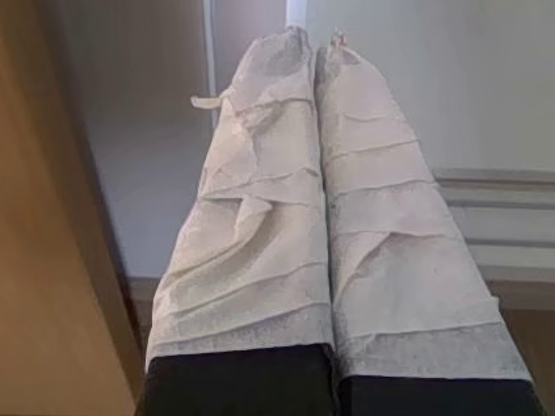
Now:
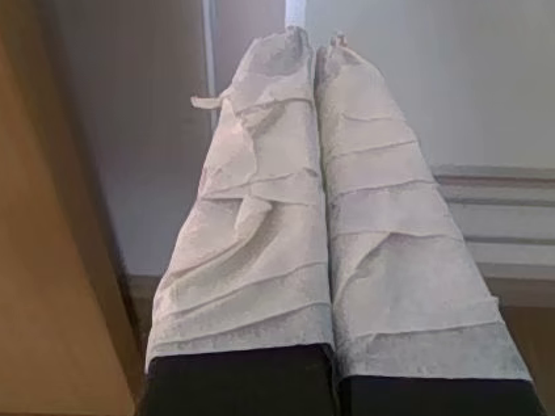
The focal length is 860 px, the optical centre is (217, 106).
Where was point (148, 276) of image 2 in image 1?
[148, 277]
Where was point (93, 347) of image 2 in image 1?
[94, 347]
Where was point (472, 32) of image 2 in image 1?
[473, 35]
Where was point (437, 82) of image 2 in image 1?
[438, 85]
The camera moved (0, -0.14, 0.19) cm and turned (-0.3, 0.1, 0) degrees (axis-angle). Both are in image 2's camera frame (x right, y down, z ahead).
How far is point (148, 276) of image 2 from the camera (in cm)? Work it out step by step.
Same point in image 1: (148, 277)
Lens distortion: small
With the camera's turn undone = (148, 277) rotated by (0.3, -0.1, 0) degrees = (147, 272)
Parallax in y = 272 - 276 = -4 px, too small to triangulate
Depth by eye ≈ 74.2 cm
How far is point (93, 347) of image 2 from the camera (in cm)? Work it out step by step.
Same point in image 1: (94, 347)
Lens distortion: small
With the camera's turn undone = (94, 347) rotated by (0.3, -0.1, 0) degrees = (93, 342)
Parallax in y = 342 - 347 = -5 px, too small to triangulate
Depth by eye ≈ 59.4 cm
